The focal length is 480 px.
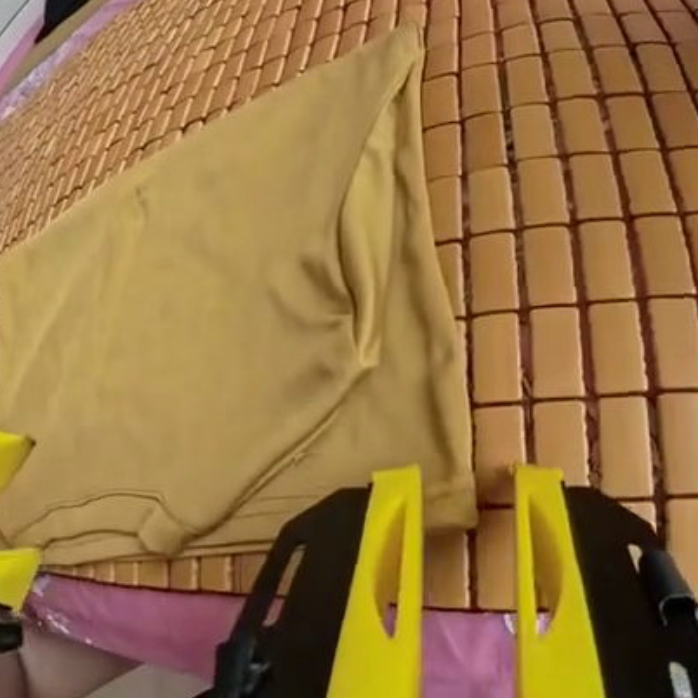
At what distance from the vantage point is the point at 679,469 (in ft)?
0.512

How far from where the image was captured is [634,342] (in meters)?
0.183

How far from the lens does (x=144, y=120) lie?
494 millimetres

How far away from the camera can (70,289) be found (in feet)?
1.389

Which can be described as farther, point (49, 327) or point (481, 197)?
point (49, 327)

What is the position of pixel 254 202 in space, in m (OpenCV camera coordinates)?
(-0.065, -0.098, 0.327)

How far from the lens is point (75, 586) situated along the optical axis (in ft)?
1.025

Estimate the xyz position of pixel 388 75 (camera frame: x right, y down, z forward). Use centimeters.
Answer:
(1.6, -17.2, 28.9)

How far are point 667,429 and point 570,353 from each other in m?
0.053

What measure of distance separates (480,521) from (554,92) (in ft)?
0.790

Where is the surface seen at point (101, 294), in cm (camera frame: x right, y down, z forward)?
(-20.3, -5.2, 38.8)

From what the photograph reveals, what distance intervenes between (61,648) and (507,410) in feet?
2.126

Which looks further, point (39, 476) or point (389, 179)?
point (39, 476)

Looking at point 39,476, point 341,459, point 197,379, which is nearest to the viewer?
point 341,459

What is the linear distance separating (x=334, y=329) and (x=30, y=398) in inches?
12.81

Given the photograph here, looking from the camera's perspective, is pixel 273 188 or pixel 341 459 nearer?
pixel 341 459

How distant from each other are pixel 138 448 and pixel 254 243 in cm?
14.6

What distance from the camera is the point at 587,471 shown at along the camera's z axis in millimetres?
175

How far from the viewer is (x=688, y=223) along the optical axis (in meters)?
0.190

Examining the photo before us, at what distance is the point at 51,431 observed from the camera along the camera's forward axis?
14.53 inches

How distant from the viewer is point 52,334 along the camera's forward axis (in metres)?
0.417

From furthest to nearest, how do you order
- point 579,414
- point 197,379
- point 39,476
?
1. point 39,476
2. point 197,379
3. point 579,414

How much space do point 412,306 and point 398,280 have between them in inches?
0.73
